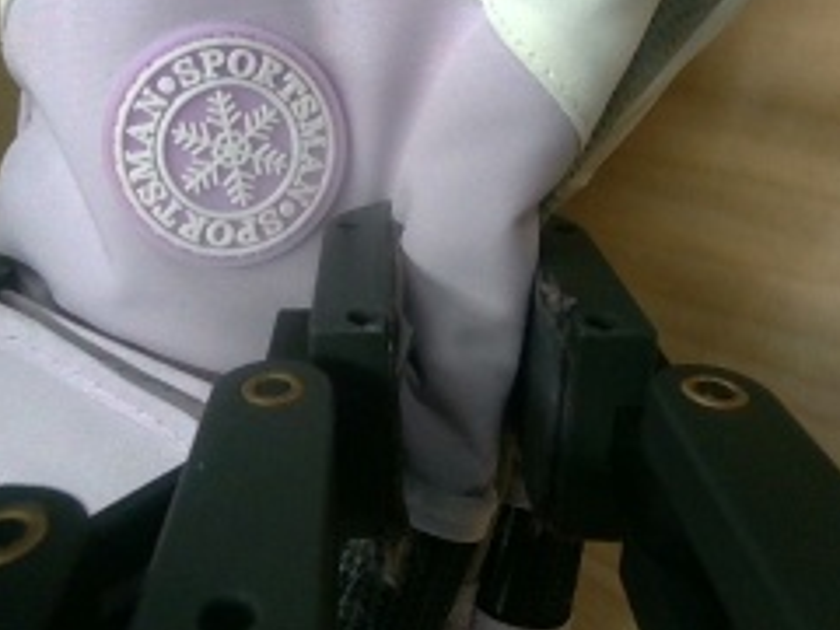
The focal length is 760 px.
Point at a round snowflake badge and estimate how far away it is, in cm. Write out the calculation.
Location: (229, 124)
Edge pixels: (113, 145), (344, 145)
Apparent span = 344 − 113 = 231 px
Physical span ≈ 2.7 cm
Depth = focal length × physical span / apparent span = 760 × 2.7 / 231 = 8.9 cm
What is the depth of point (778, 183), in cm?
15.9
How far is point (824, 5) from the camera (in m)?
0.169
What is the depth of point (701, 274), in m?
0.159
